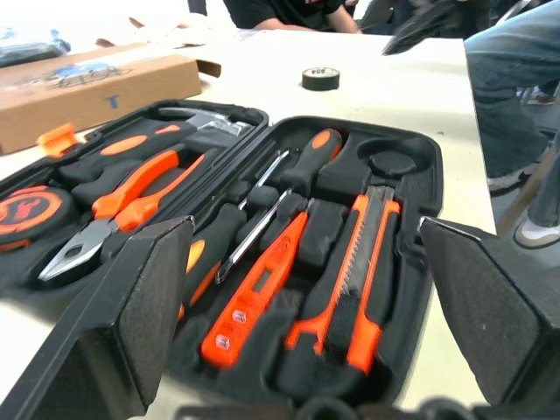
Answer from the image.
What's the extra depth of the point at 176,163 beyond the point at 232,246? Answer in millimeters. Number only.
72

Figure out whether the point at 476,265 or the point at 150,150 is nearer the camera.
point at 476,265

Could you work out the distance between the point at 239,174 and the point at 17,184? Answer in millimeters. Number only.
166

